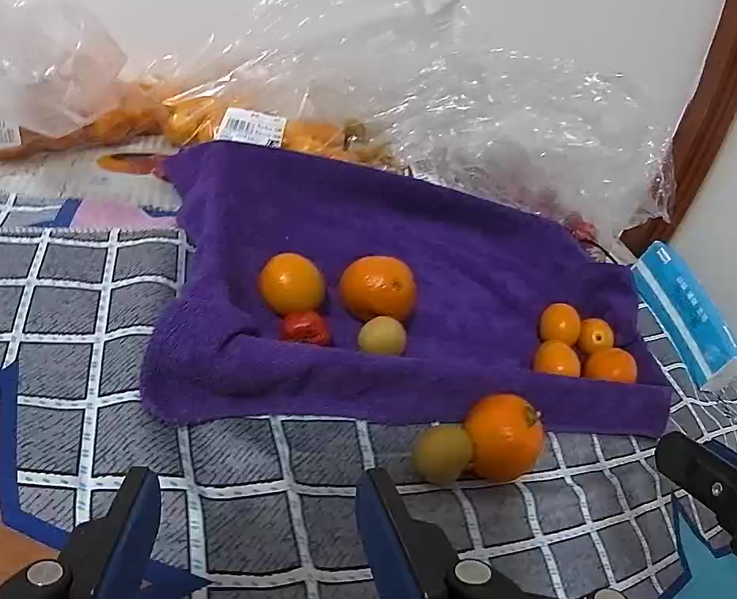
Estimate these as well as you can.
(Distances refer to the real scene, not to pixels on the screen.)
The spot at pixel (386, 522) and the spot at pixel (86, 23) sit about 351 millimetres from each other.
The spot at pixel (407, 37) and the spot at pixel (128, 145) sit about 274 millimetres from each other.
The spot at pixel (217, 284) and the spot at pixel (353, 445) sit about 94 millimetres from each other.
The spot at pixel (353, 445) appears at a camera distance of 212 millimetres.
